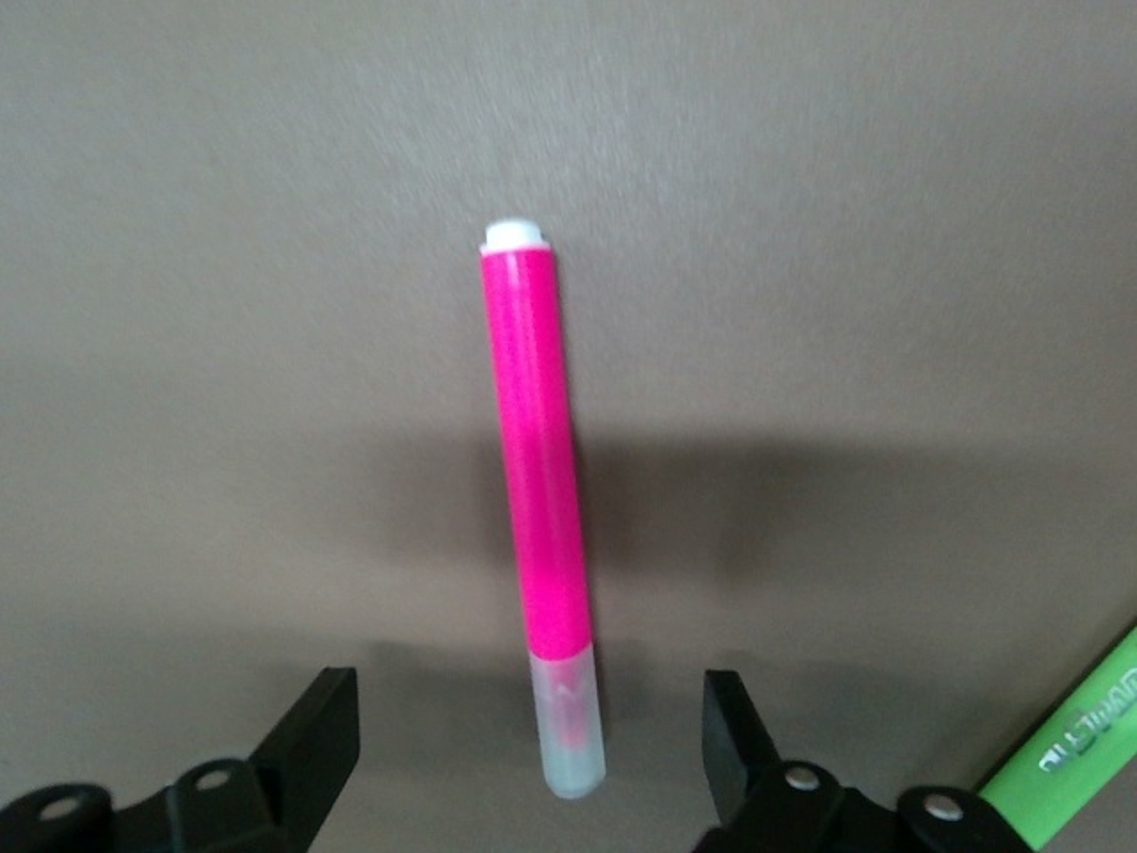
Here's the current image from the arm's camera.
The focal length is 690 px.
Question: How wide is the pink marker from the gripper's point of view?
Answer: 15 millimetres

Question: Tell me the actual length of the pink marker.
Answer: 134 millimetres

